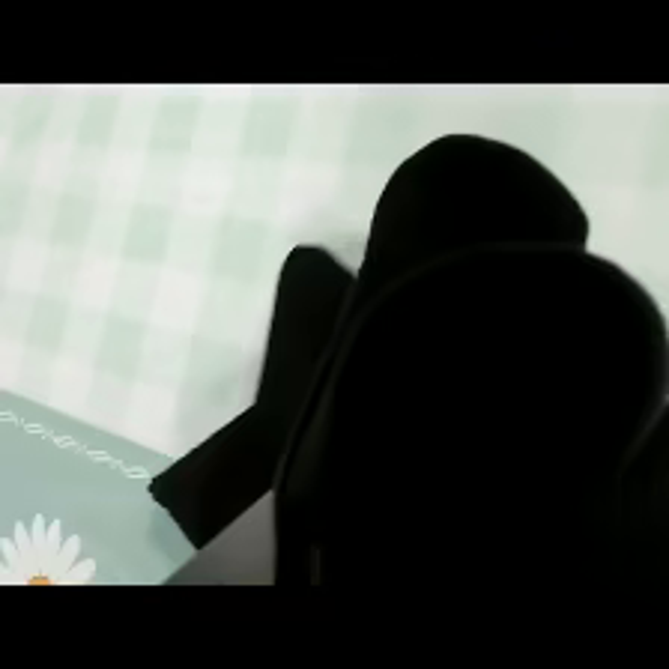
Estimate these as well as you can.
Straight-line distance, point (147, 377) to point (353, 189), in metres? Roughly 0.177 m.
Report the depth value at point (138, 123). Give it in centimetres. Roughly 47.5 cm.
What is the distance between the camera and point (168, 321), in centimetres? Roughly 43.8 cm.
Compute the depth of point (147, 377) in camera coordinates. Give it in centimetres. Roughly 44.2 cm.
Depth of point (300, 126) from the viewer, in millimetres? Roughly 401 mm.
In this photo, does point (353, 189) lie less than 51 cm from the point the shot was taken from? Yes.
